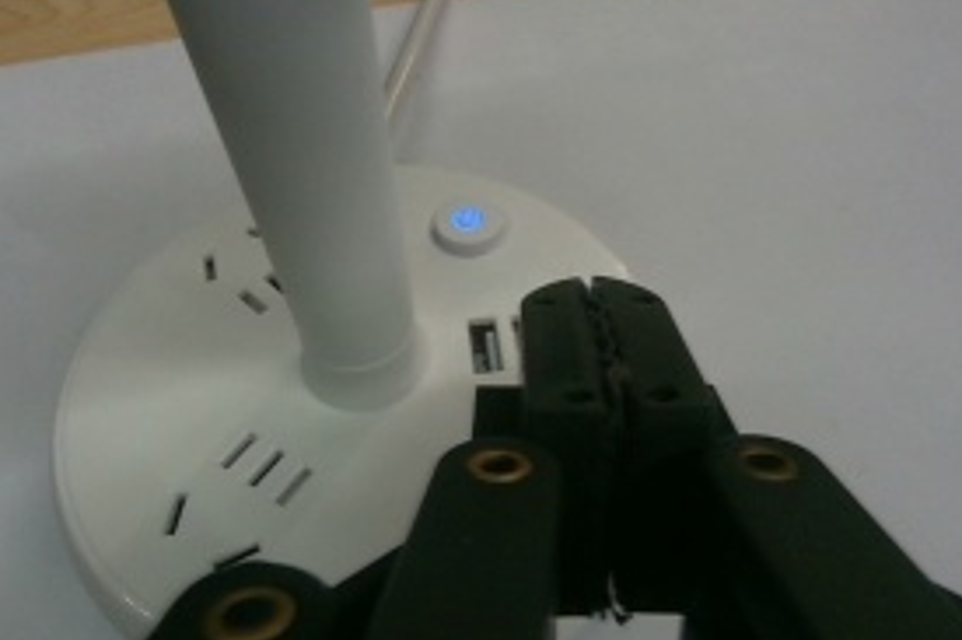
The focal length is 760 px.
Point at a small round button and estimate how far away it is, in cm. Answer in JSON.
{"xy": [470, 222], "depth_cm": 16.6}
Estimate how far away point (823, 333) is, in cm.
18.8
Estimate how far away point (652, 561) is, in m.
0.080
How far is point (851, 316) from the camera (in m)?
0.191
